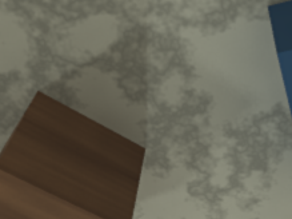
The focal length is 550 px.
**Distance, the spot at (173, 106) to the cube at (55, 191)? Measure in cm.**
6.0 centimeters

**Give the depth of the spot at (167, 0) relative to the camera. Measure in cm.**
19.9 centimeters

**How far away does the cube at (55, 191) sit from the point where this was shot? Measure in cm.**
18.9 centimeters

